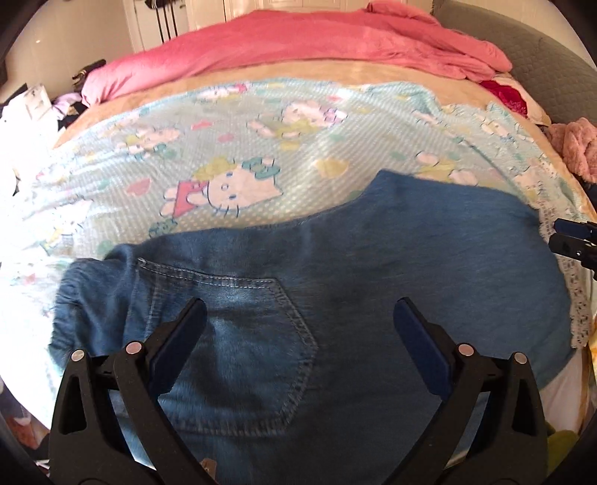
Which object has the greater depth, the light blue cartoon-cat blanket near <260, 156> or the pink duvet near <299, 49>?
pink duvet
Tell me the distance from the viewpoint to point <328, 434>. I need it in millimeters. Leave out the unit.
91
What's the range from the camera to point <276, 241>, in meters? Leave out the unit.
0.158
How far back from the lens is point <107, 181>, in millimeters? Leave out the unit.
222
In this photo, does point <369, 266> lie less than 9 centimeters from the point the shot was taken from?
No
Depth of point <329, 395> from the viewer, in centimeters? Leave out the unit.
10.4
